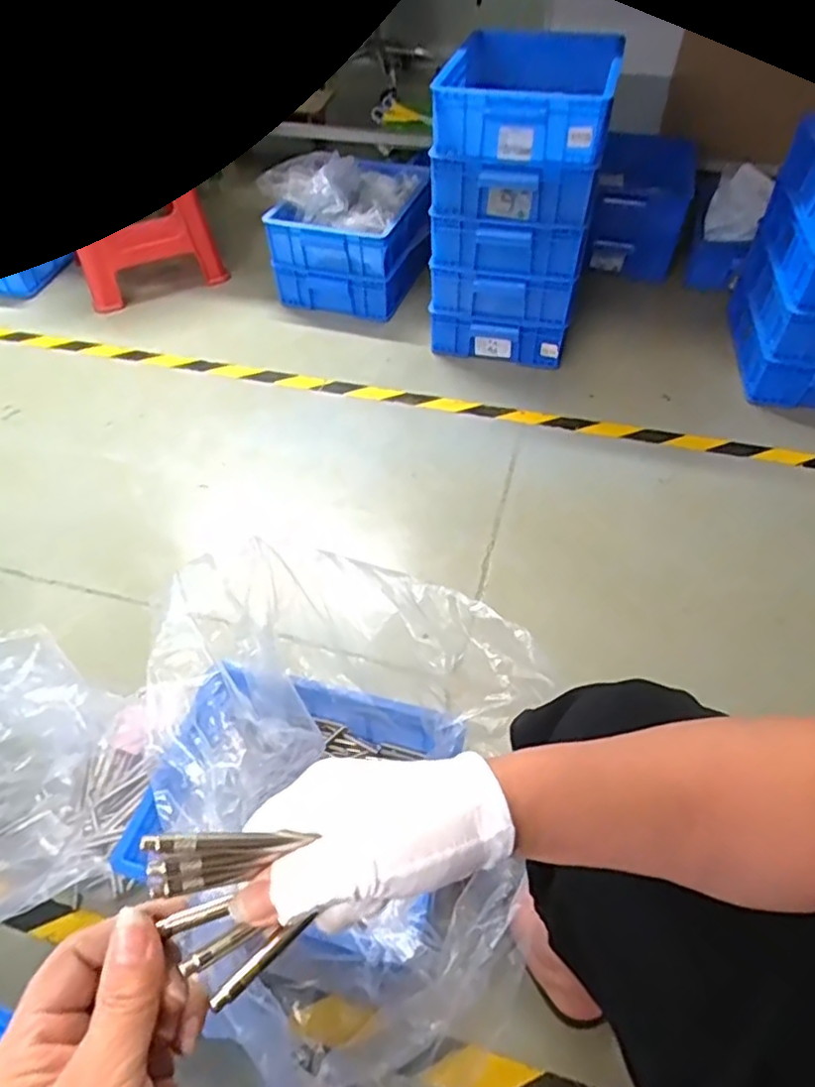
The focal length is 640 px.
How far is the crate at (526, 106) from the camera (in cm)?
112.6
